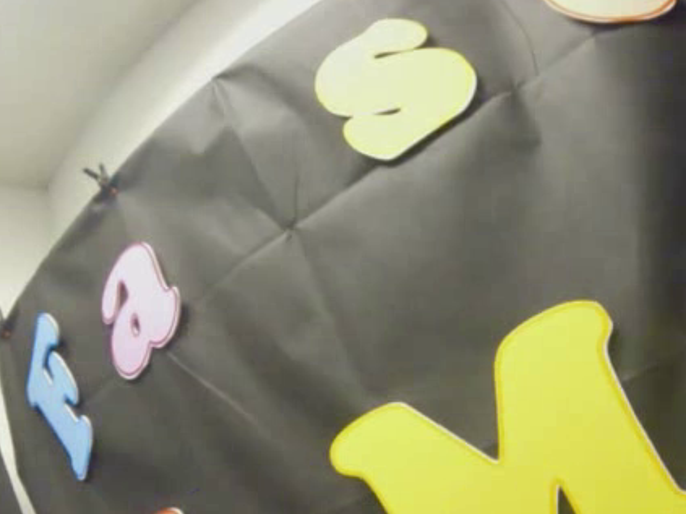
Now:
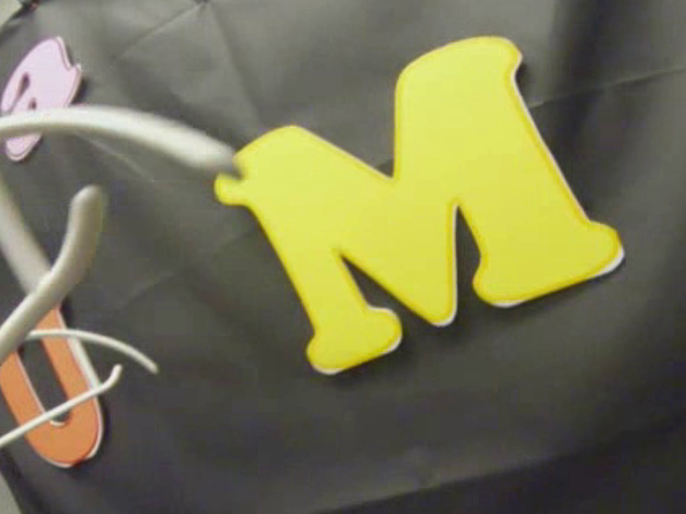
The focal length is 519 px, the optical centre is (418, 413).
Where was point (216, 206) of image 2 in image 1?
[332, 473]
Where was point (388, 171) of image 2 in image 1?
[493, 453]
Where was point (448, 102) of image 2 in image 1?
[546, 385]
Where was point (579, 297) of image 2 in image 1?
out of view
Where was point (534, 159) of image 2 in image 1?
[629, 435]
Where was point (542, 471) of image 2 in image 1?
out of view
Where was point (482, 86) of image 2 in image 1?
[578, 366]
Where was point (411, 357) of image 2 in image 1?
out of view
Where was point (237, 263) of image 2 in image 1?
out of view
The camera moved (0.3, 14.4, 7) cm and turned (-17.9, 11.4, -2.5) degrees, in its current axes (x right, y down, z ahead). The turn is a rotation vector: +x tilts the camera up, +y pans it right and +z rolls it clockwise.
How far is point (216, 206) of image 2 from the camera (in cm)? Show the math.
Same point in image 1: (332, 473)
Lens distortion: too large to triangulate
Depth by eye ~ 50.8 cm
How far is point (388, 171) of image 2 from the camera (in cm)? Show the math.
Same point in image 1: (493, 453)
Lens distortion: too large to triangulate
Depth by eye ~ 45.3 cm
